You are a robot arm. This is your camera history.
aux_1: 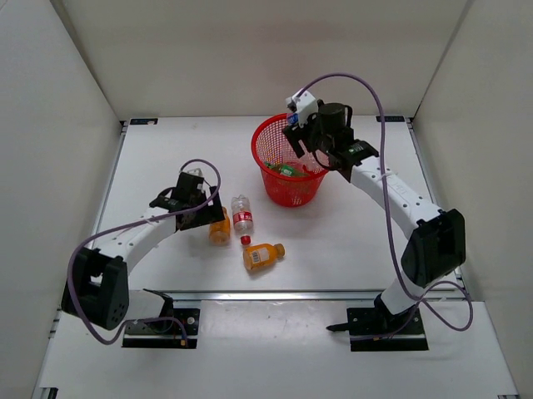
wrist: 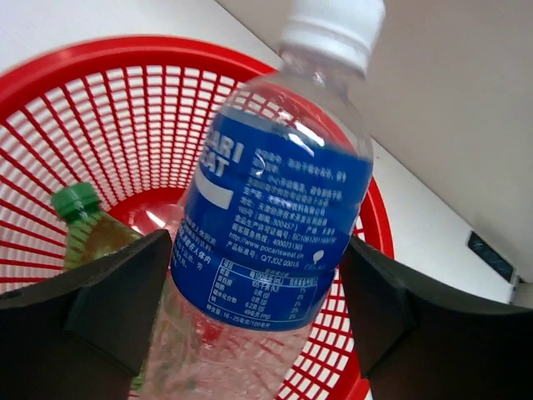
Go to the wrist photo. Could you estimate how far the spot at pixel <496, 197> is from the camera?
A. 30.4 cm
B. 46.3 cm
B
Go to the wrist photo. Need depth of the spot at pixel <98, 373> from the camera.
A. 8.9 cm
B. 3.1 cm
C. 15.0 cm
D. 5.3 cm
A
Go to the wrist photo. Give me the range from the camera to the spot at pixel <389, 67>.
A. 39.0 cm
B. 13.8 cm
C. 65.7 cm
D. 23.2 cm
A
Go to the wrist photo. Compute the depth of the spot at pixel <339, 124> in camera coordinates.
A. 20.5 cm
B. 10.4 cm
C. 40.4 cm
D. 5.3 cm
B
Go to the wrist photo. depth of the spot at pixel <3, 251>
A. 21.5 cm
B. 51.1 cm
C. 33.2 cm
A
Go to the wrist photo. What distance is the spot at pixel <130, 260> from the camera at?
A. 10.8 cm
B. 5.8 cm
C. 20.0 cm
A
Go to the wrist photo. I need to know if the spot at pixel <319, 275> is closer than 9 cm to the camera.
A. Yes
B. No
B
